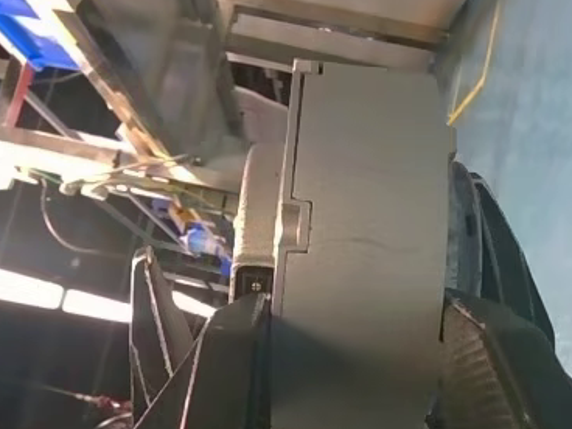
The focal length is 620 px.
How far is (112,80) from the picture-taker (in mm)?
731

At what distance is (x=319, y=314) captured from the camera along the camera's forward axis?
90mm

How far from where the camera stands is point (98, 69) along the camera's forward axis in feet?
2.33

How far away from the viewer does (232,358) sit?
0.07 metres

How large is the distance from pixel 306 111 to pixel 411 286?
1.35 inches

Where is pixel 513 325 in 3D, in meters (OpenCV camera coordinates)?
(0.029, 0.014, 0.078)

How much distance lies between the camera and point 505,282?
0.12m

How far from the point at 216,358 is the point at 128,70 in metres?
0.73

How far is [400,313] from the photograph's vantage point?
90 millimetres

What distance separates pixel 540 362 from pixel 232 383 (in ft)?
0.12

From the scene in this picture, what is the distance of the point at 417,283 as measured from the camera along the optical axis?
9.1 centimetres

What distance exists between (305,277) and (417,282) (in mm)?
17

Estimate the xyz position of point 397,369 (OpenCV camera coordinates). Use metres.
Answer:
(0.017, 0.023, 0.091)

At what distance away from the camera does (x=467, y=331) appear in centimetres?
8.1

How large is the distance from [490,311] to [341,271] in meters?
0.02

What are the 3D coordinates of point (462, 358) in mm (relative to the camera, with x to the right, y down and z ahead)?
(24, 19, 82)

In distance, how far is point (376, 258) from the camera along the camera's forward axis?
9.2 centimetres
